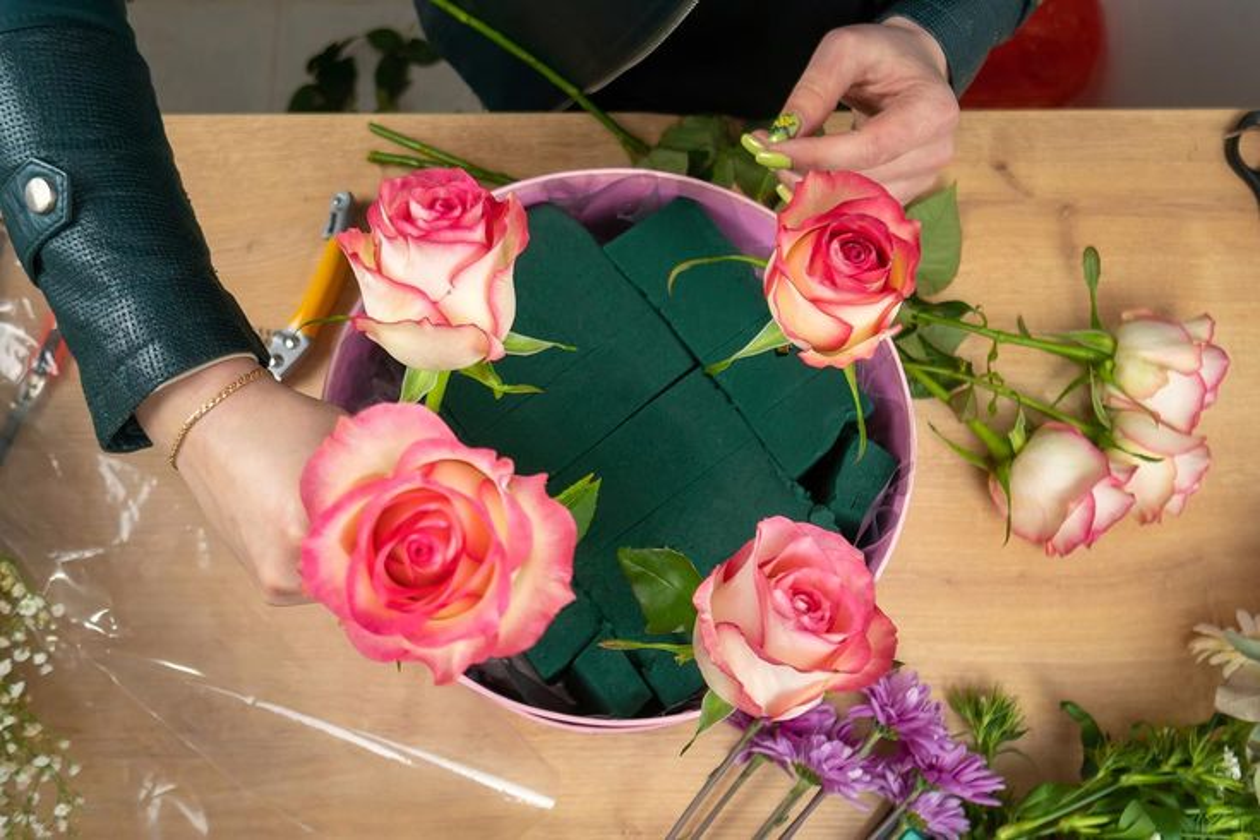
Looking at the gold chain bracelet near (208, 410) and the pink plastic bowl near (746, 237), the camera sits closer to the gold chain bracelet.
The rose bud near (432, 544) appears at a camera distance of 426 mm.
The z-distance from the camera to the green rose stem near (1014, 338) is 695 mm.
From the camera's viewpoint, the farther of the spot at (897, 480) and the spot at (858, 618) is the spot at (897, 480).
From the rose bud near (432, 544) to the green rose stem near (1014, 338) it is 367 mm.
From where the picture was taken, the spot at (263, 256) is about 751 mm away.
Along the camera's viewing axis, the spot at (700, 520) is 655 mm out.
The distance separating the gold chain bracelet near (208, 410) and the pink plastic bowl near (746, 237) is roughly 262 mm.
